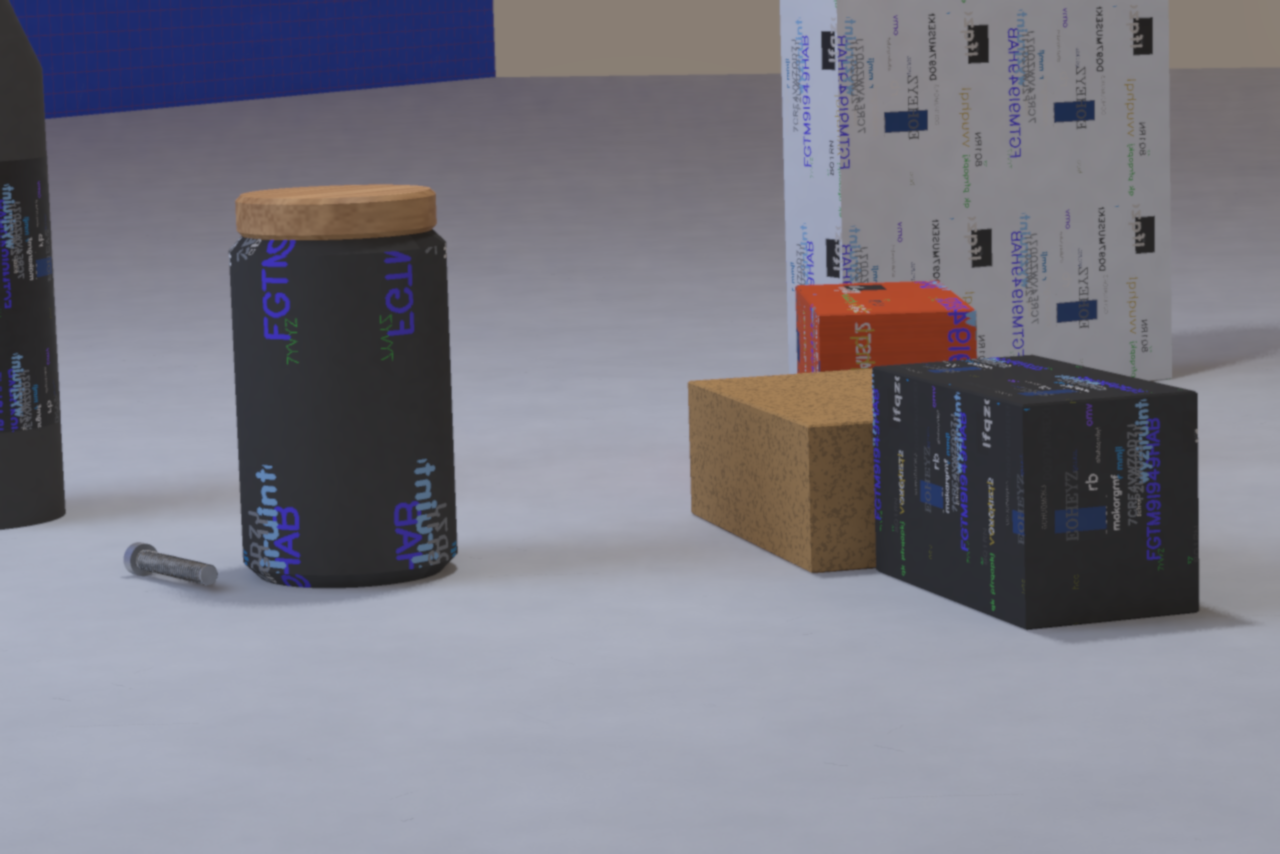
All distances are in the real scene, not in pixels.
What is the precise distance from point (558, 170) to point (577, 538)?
7.695ft

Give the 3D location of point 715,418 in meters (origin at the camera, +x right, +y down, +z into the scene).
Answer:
(0.030, -0.003, 1.363)

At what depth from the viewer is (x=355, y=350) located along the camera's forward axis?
49.00 inches

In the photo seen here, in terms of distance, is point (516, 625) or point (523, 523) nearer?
point (516, 625)

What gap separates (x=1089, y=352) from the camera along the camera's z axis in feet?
5.769

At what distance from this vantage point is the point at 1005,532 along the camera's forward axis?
3.789 ft

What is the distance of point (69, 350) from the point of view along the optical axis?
81.85 inches

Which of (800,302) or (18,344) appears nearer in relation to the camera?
(18,344)

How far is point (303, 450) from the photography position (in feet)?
4.103

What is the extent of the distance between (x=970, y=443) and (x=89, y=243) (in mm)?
1810

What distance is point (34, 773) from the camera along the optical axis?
985 millimetres

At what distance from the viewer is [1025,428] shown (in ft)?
3.730

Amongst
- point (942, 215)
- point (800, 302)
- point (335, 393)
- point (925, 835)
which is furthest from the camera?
point (942, 215)

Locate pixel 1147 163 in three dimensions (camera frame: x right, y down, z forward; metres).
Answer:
(0.258, -0.134, 1.764)

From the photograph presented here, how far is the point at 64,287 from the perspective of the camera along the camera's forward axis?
8.180 feet

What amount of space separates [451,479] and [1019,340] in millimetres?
527

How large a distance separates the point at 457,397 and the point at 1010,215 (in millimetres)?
303
